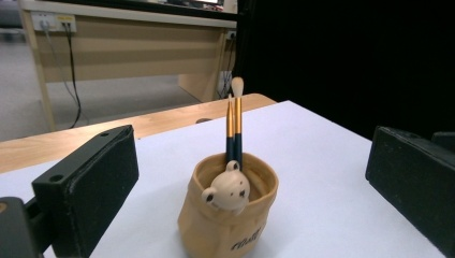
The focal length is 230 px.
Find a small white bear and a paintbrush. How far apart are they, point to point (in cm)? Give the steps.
Small white bear: at (226, 195), depth ≈ 15.4 cm
Paintbrush: at (239, 84), depth ≈ 23.5 cm
Difference across the image ≈ 9.0 cm
Depth difference = 23.5 - 15.4 = 8.1 cm
Straight-line distance = sqrt(difference across the image^2 + depth difference^2) = sqrt(9.0^2 + 8.1^2) = 12.1 cm
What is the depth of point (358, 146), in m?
0.45
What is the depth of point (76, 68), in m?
1.29
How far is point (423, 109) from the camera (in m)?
0.88
